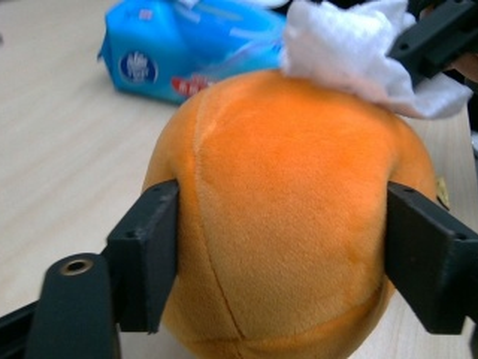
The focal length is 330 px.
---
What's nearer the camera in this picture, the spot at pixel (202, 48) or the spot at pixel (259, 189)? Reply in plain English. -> The closer one is the spot at pixel (259, 189).
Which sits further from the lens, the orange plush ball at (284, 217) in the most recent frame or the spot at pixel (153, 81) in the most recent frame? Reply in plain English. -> The spot at pixel (153, 81) in the most recent frame is farther.
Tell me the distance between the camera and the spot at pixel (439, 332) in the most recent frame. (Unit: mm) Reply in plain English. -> Roughly 69 mm.
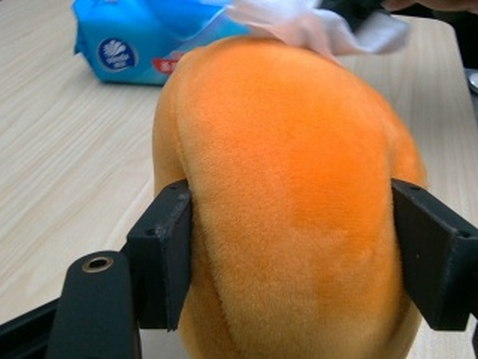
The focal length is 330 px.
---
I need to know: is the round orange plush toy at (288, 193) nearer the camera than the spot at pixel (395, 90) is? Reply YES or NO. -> YES
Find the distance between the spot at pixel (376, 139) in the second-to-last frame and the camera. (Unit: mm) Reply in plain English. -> The spot at pixel (376, 139) in the second-to-last frame sits about 89 mm away.
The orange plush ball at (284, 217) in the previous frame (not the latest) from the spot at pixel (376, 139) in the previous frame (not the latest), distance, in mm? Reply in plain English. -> My estimate is 36 mm.
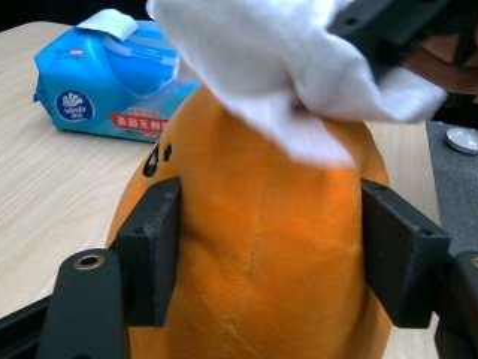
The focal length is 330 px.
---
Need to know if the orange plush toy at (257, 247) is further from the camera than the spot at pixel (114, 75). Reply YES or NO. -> NO
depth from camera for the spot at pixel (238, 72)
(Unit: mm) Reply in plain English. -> I'd estimate 81 mm.
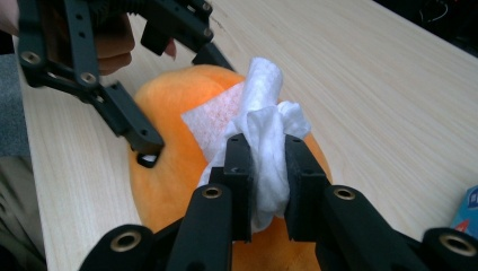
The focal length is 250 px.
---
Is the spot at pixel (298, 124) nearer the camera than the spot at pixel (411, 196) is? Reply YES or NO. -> YES
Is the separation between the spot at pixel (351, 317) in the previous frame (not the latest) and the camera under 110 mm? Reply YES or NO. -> YES
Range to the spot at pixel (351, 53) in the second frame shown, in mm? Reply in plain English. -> I'd say 131 mm.
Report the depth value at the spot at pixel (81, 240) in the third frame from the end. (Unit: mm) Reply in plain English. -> Somewhere near 199 mm.
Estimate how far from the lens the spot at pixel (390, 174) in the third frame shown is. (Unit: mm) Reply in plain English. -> Depth: 278 mm.
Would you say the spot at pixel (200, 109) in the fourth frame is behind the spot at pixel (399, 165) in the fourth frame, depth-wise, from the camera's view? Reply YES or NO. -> NO
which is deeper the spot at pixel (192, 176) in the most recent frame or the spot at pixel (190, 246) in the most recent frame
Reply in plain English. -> The spot at pixel (192, 176) in the most recent frame is further.
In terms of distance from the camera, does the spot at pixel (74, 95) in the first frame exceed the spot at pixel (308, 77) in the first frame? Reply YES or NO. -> YES
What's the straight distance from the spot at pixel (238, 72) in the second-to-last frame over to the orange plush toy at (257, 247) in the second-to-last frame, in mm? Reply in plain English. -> I'd say 44 mm.
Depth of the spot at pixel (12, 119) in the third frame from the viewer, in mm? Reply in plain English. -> Roughly 313 mm from the viewpoint.
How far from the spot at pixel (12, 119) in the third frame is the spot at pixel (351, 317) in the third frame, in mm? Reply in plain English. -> Roughly 352 mm.
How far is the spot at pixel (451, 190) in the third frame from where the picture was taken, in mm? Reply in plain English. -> It's roughly 1230 mm from the lens.
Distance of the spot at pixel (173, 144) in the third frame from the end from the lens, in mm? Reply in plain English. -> Around 94 mm.
